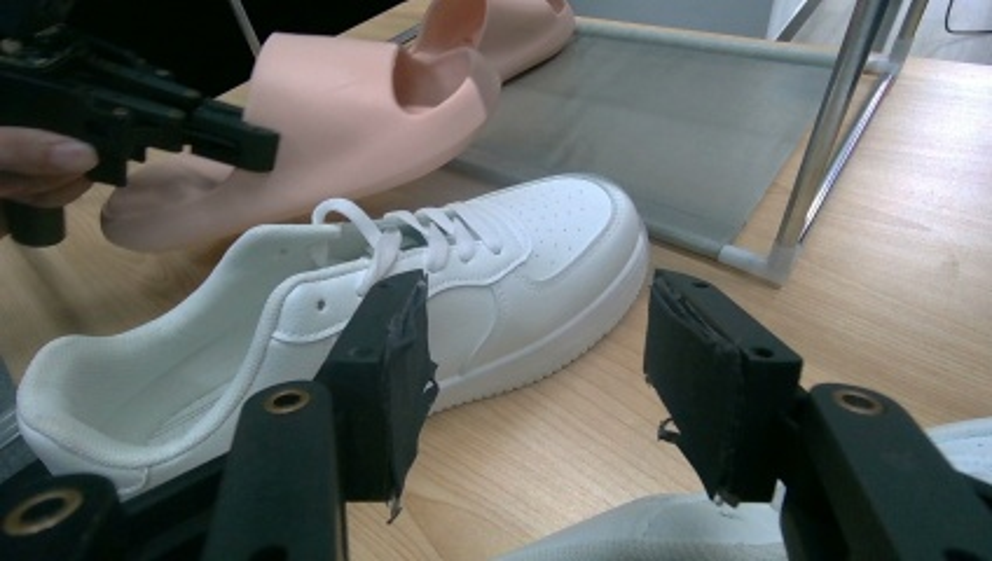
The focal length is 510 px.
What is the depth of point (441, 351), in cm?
21.8
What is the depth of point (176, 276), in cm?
35.7
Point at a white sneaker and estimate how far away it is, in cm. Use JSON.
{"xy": [532, 251], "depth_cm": 22.7}
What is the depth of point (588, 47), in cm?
50.0
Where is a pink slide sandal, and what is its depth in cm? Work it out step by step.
Position in the image: (518, 29)
Endpoints: (417, 40), (567, 40)
Size in the image = 567 − 417 = 150 px
True size ≈ 14.5 cm
Depth = focal length × true size ÷ size in the image = 510 × 14.5 ÷ 150 = 49.3 cm
